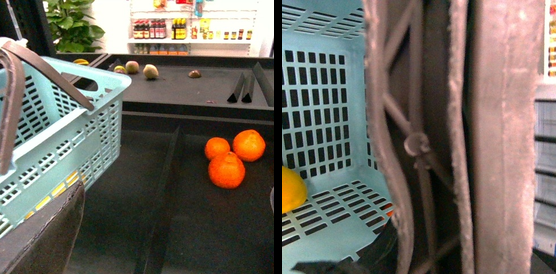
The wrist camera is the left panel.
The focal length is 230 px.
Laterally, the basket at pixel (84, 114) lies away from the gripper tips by 11 cm left.
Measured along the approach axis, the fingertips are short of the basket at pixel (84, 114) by 22 cm.
